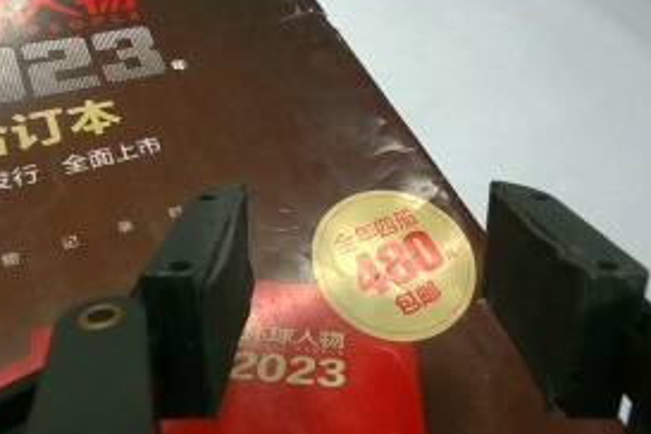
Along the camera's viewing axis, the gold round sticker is 5.3 inches out.
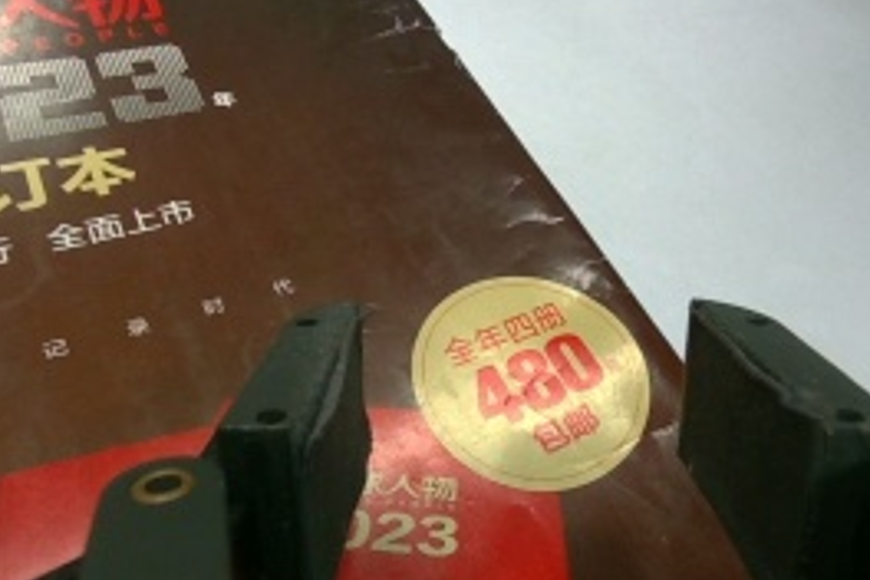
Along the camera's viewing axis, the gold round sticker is 5.1 inches out.
